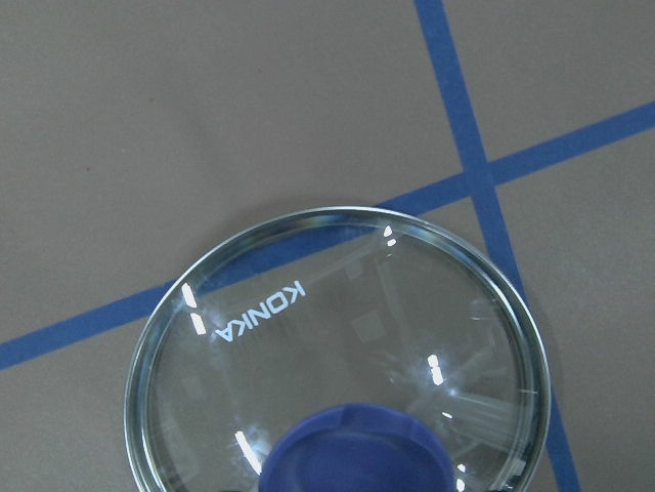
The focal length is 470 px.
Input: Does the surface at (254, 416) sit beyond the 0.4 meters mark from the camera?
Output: no
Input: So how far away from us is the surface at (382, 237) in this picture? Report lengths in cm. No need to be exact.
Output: 19 centimeters or so.
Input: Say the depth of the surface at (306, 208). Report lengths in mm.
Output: I'd say 188 millimeters.
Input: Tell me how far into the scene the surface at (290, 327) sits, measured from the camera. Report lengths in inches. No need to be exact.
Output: It's about 8 inches away.
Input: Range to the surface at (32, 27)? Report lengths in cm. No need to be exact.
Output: I'd estimate 17 centimeters.
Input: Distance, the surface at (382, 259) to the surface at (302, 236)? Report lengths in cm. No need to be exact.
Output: Around 3 centimeters, point to point.
